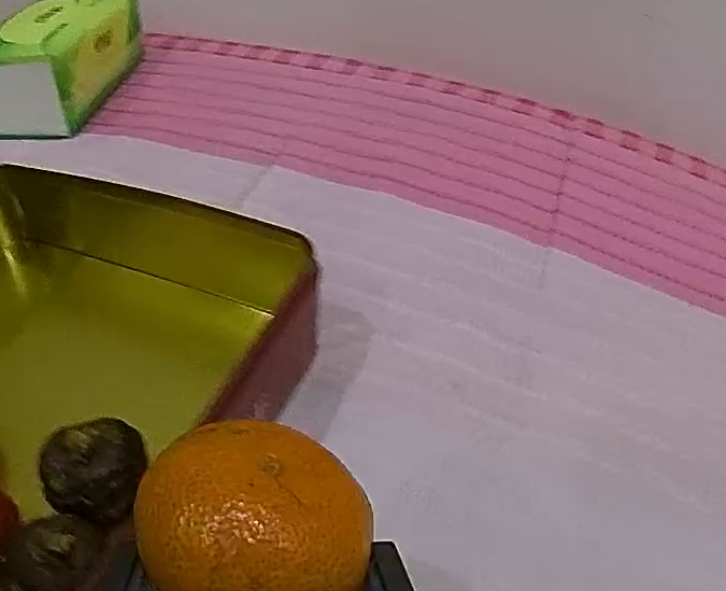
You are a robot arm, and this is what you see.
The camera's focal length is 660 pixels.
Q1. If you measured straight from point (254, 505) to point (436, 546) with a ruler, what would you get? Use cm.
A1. About 12.6 centimeters.

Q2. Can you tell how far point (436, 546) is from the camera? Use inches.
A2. Roughly 8.2 inches from the viewpoint.

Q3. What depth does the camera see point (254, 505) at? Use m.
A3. Somewhere near 0.099 meters.

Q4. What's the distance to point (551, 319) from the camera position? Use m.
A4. It's roughly 0.291 meters from the lens.

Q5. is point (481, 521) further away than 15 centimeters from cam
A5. yes

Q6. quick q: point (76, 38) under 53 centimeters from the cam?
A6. yes

